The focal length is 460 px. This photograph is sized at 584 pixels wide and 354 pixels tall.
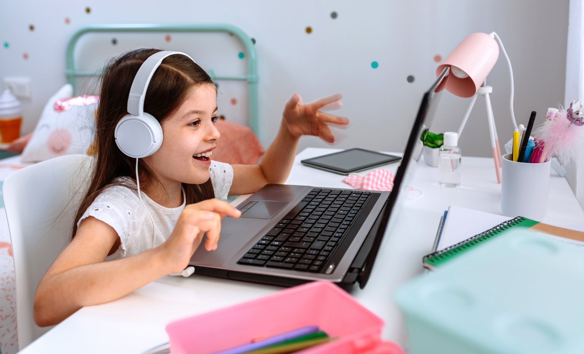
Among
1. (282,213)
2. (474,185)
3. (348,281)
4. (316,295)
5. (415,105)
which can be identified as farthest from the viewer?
(415,105)

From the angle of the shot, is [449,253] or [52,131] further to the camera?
[52,131]

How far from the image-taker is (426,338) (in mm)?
291

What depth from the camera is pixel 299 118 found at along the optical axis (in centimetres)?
110

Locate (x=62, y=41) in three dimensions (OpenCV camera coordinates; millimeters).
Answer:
(-1170, -690, 2332)

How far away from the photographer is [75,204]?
3.06 feet

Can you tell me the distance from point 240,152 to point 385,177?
2.98 feet

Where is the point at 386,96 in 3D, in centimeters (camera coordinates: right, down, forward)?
(39, -33, 188)

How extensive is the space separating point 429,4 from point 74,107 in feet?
5.25

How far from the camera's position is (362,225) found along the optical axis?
29.8 inches

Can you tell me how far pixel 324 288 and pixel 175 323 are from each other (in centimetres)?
15

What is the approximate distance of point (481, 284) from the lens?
0.98ft

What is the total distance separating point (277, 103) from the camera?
6.72 feet

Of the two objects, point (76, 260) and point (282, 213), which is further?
point (282, 213)

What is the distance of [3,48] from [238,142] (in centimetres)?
154

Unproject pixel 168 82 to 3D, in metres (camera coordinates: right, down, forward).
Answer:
(-0.24, -0.18, 0.87)

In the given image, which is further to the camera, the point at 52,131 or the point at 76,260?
the point at 52,131

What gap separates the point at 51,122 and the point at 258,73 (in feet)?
3.34

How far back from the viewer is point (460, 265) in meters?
0.32

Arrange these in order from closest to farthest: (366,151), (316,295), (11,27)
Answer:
1. (316,295)
2. (366,151)
3. (11,27)

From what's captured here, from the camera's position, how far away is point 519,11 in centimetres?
160

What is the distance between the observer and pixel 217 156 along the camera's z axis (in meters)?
1.89

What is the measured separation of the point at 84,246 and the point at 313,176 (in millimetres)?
613
